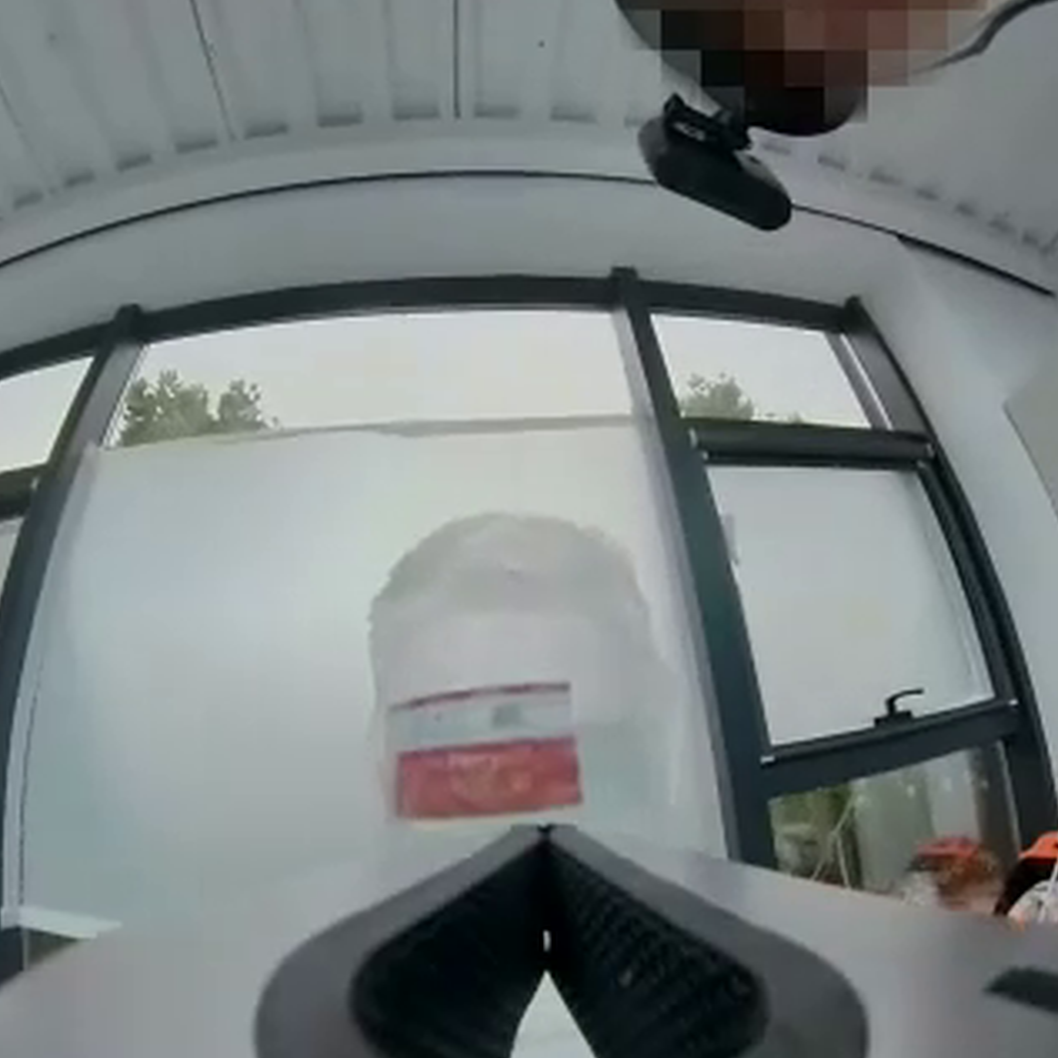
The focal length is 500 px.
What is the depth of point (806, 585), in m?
1.126
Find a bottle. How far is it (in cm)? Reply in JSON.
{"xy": [505, 669], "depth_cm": 39.0}
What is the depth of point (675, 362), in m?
1.447
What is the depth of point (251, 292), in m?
1.389
